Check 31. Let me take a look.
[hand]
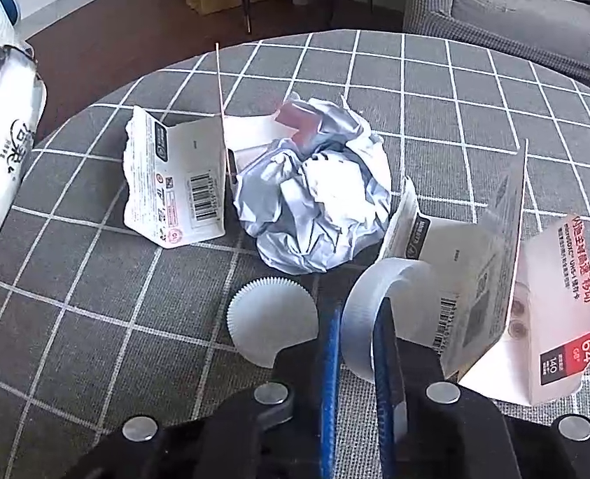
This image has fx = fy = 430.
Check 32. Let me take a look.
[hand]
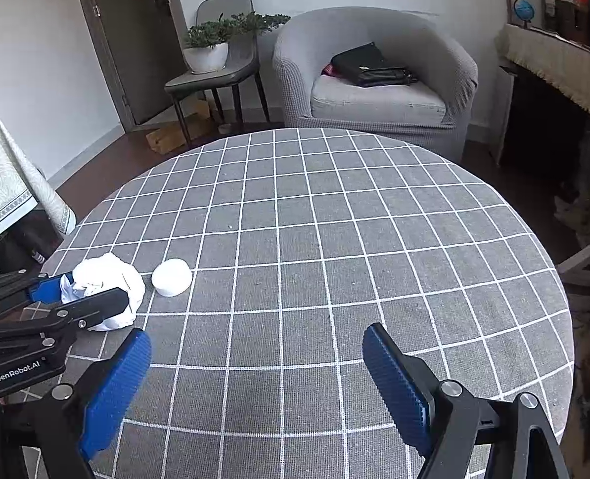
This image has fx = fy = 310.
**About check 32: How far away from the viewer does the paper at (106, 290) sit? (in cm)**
16.3 centimeters

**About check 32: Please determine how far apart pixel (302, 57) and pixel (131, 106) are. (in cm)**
185.5 centimeters

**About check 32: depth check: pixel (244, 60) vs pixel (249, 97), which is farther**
pixel (249, 97)

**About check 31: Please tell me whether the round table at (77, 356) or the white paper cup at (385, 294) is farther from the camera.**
the round table

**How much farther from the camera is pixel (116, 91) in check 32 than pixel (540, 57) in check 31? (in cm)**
113.5 centimeters

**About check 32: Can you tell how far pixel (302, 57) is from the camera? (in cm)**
88.7 centimeters

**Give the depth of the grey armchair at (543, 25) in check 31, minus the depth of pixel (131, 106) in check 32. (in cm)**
-135.1 centimeters

